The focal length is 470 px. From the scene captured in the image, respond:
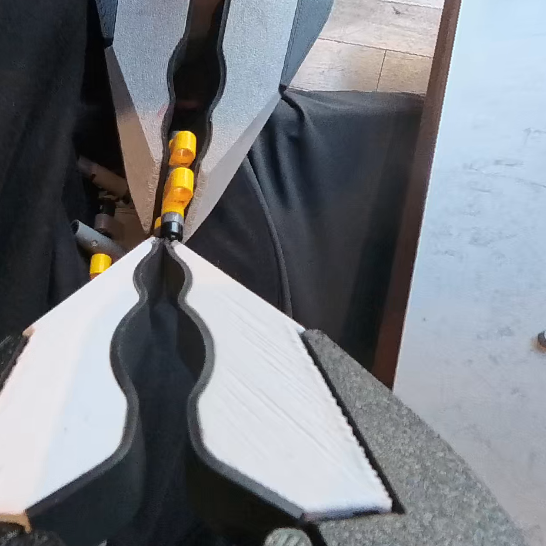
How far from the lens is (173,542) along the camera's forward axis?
8.95 inches

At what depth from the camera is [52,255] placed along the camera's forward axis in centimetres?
14.2

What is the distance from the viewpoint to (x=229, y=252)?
0.27 meters

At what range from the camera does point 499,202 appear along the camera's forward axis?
0.791 feet

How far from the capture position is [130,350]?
0.310ft

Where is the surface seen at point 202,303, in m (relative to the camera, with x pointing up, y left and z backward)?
(-0.007, 0.017, -0.103)

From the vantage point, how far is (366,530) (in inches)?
2.58

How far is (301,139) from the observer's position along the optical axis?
0.33m

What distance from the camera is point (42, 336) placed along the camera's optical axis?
8.5 centimetres

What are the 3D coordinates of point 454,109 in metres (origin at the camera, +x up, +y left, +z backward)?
(0.079, -0.081, -0.261)

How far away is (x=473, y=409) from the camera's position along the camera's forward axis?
201 millimetres
